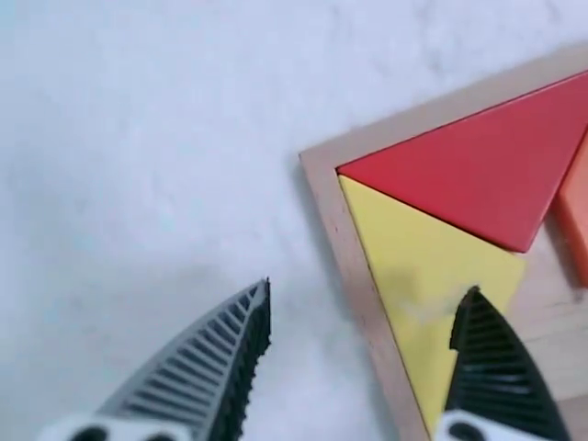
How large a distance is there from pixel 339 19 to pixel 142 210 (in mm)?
101

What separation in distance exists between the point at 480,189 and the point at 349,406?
0.087m

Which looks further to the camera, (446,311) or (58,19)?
(58,19)

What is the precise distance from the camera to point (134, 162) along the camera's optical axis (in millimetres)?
159

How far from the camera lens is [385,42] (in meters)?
0.148

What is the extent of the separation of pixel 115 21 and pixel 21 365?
0.457 feet

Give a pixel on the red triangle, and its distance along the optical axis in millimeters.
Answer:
[469, 175], 135 millimeters

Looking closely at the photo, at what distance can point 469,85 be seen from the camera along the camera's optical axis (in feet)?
0.472

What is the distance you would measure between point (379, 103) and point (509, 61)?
1.79 inches

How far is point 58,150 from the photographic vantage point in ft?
0.535

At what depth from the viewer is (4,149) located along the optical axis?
0.166 metres

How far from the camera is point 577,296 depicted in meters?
0.139

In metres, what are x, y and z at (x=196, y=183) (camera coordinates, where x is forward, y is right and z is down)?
(0.156, -0.037, -0.014)

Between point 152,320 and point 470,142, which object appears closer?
point 470,142

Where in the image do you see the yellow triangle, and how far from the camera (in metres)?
(432, 266), 0.137 metres

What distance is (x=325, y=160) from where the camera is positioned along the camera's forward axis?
14.2 centimetres

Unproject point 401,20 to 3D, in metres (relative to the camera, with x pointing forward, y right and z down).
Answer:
(0.148, 0.038, -0.071)

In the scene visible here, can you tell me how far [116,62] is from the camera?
0.527 ft
